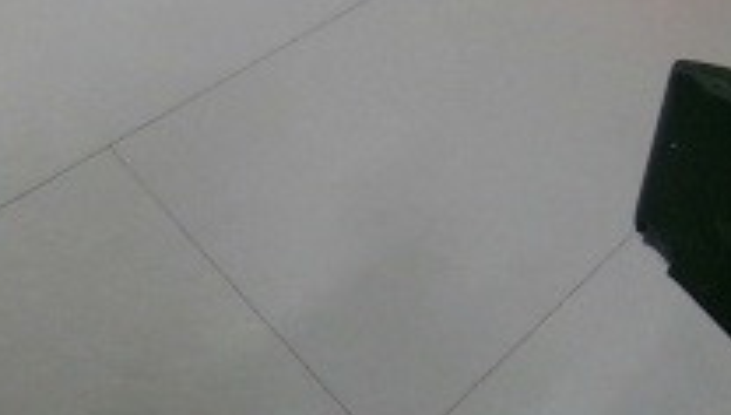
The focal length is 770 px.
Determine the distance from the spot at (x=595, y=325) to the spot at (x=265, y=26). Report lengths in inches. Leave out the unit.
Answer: 4.3
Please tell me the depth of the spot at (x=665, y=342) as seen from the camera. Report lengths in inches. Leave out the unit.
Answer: 6.5
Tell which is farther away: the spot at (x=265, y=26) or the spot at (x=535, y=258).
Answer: spot at (x=265, y=26)
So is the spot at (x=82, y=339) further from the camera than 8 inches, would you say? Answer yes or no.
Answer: No.
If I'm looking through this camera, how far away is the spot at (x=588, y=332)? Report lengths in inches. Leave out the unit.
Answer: 6.5
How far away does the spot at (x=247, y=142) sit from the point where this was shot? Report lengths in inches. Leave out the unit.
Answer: 7.0
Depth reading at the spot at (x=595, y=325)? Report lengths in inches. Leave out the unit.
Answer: 6.5
